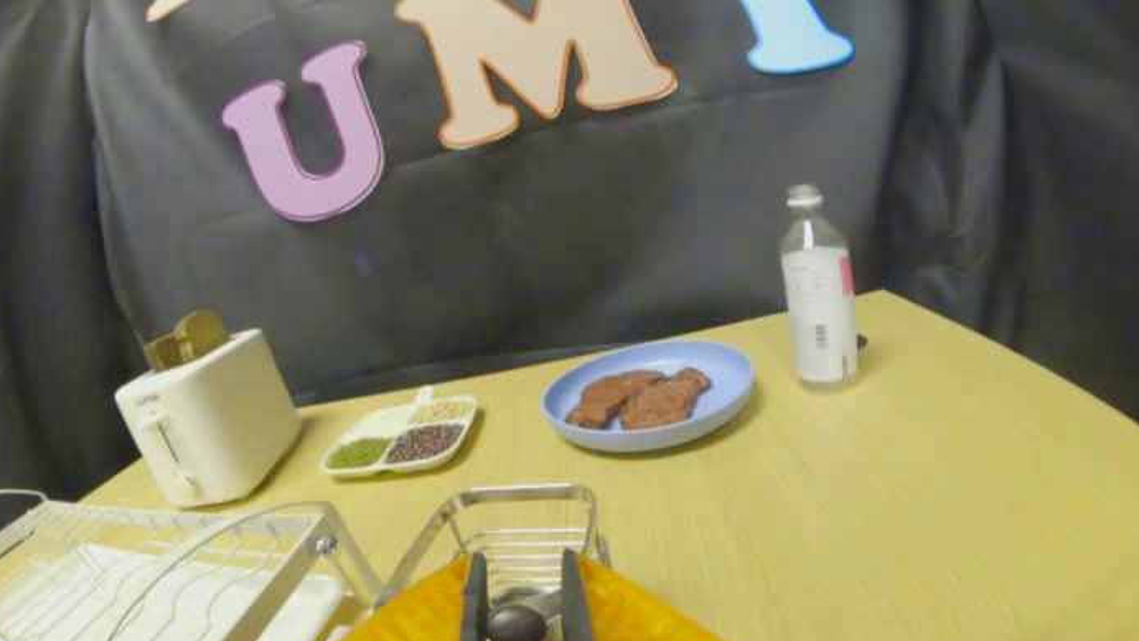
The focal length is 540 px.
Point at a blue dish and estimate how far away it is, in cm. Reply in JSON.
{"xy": [663, 356], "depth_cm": 54.6}
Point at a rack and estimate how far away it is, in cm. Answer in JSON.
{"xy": [112, 607], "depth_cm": 29.7}
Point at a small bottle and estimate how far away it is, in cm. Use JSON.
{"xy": [816, 252], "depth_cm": 38.1}
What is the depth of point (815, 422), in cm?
38.0
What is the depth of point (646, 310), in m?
0.76
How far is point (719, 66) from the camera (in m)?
0.62
